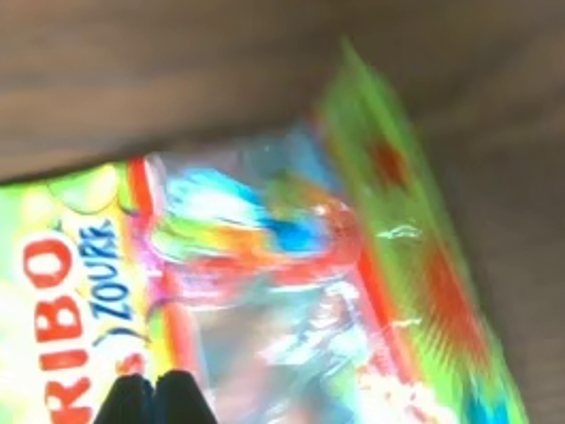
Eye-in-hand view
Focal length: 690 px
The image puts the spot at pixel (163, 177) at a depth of 24 cm.
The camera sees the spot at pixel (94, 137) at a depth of 25 cm.
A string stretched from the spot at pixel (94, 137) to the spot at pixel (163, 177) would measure 3 cm.
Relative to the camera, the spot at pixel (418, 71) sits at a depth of 26 cm.
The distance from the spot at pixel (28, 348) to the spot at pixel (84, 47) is 11 cm.
